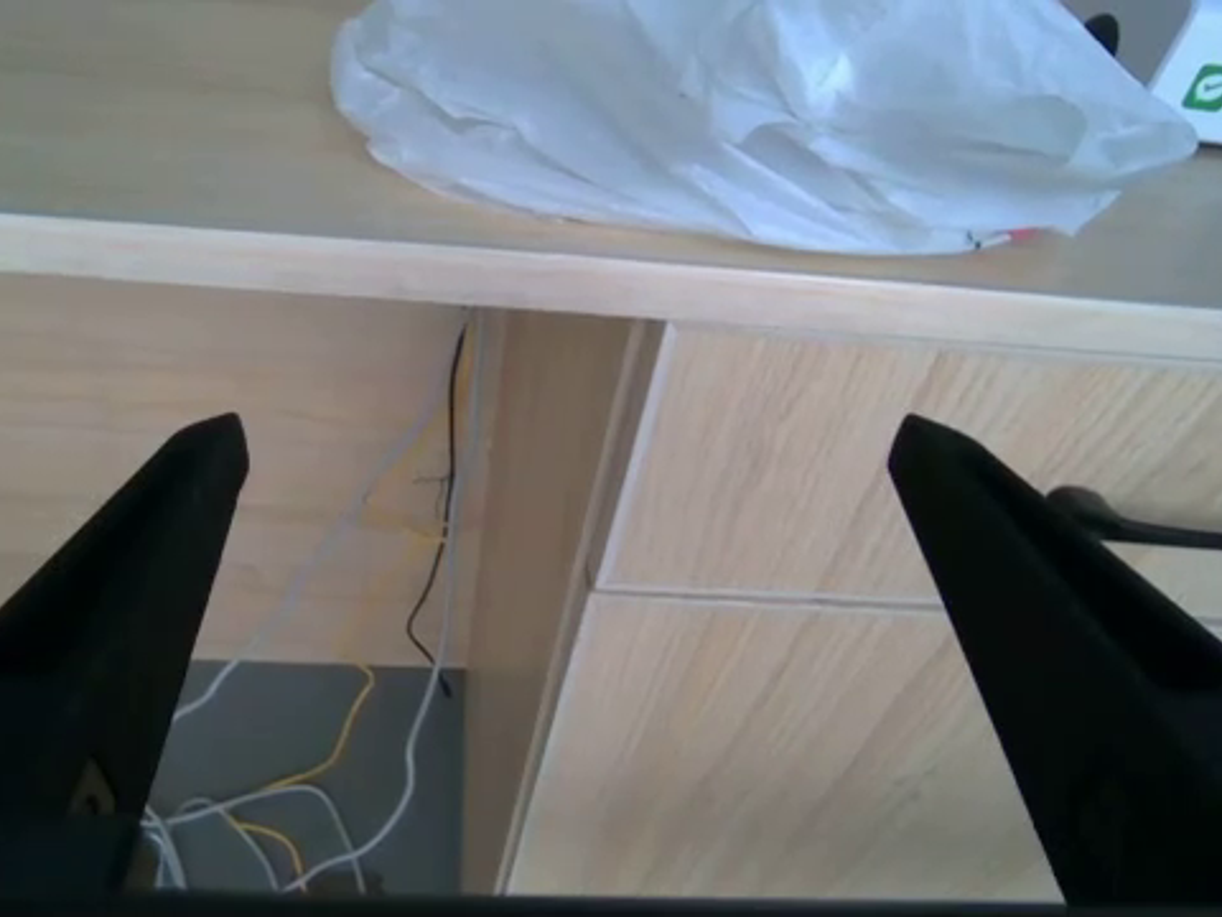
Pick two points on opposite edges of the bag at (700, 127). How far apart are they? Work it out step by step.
True span ≈ 24.5 cm
Edges: (355, 127), (1192, 127)
Span in pixels = 1192 - 355 = 837 px
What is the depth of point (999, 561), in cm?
10.3
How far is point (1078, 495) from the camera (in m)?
0.30
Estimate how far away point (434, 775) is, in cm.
108.9
